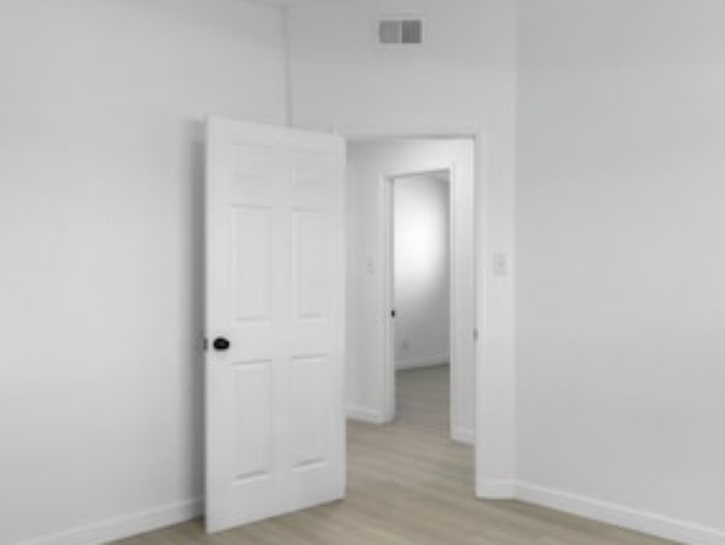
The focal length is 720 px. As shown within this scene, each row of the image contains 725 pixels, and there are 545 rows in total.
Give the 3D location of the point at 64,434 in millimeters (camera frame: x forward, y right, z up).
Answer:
(3780, -1374, -779)

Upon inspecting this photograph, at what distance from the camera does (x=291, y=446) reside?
4.06 meters

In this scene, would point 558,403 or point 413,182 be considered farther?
point 413,182

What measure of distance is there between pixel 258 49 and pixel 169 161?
87 cm

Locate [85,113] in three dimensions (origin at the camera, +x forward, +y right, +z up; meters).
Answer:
(3.84, -1.30, 0.77)

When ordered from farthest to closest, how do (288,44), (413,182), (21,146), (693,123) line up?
(413,182)
(288,44)
(21,146)
(693,123)

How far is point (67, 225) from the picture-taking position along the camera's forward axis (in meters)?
3.80

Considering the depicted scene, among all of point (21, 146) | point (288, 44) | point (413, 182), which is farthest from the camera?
point (413, 182)

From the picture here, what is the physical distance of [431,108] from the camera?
414cm

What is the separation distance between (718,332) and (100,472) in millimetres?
3068

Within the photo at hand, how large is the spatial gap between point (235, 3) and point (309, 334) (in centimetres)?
191

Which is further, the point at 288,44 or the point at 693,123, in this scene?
the point at 288,44

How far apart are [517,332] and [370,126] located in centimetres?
147

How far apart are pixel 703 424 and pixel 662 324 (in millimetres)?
496

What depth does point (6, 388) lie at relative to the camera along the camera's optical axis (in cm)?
364

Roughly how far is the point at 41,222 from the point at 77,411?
919 mm

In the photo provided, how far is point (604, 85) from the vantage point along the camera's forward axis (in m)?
3.51

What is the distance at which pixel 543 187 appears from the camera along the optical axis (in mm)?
3823

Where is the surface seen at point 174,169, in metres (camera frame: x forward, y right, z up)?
(4.09, -0.95, 0.54)

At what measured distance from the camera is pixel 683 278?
10.4ft

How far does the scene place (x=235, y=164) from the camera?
3908 mm

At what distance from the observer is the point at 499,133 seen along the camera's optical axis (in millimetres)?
3990

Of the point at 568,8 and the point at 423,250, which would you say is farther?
the point at 423,250
